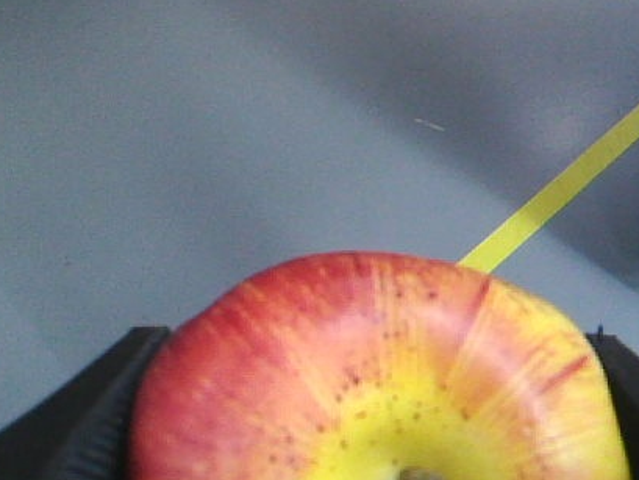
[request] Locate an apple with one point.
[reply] column 380, row 424
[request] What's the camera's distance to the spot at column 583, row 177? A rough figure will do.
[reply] 143 cm.
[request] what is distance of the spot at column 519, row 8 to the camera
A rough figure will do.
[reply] It's about 176 cm away.
